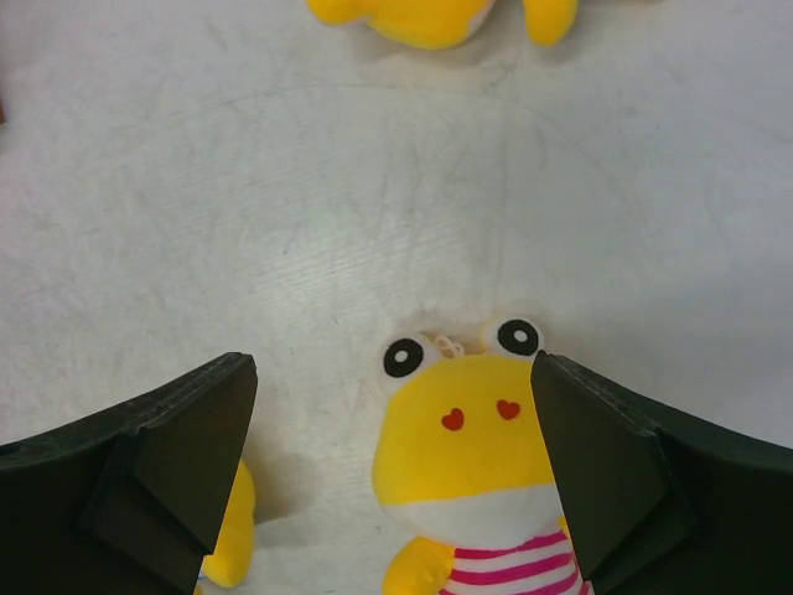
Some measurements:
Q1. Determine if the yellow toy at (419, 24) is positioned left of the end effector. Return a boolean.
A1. False

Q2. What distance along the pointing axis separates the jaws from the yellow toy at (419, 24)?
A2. About 20.6 cm

